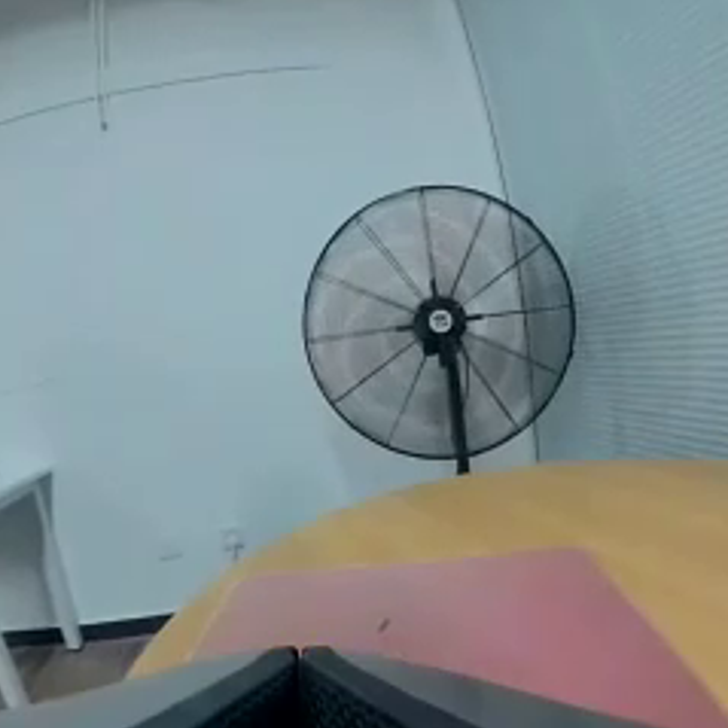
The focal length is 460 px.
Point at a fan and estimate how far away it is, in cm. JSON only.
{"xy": [443, 300], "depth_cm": 122.2}
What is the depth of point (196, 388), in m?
1.582
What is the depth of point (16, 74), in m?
1.369
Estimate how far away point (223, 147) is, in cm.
148.9
